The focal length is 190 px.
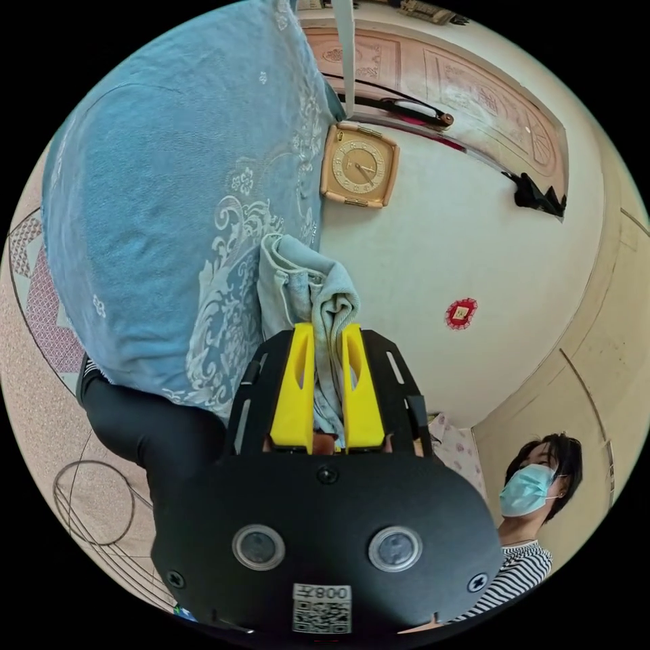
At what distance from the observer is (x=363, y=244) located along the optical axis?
1.15 m

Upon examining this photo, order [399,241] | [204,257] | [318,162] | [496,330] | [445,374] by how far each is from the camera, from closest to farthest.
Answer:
[204,257] → [318,162] → [399,241] → [496,330] → [445,374]

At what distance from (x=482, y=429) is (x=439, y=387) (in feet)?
5.98

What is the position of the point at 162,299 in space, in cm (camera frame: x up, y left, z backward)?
(3.1, 16.0, -14.2)

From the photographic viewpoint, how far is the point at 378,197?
2.955ft

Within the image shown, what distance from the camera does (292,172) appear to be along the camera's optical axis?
16.03 inches

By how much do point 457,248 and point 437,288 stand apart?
1.109 feet

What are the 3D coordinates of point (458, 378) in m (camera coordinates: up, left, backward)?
(-0.546, -1.524, -1.878)

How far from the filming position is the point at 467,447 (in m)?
2.30

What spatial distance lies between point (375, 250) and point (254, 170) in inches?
41.67

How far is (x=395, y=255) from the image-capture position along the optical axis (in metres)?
1.17

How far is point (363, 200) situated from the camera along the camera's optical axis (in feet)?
2.91

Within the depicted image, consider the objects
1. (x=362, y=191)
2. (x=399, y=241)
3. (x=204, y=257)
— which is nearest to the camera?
(x=204, y=257)

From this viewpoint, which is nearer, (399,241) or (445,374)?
(399,241)

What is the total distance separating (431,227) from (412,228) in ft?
0.45

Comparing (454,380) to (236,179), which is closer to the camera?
(236,179)

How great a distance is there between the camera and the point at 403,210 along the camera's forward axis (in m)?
0.98

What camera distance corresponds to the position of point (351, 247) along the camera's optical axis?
1168 mm

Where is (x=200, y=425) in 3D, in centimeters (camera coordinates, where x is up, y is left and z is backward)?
(-14.3, 19.3, -22.9)

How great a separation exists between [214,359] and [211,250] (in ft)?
0.48

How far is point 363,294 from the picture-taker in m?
1.37

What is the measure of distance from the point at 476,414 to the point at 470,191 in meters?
3.21

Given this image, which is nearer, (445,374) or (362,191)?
(362,191)
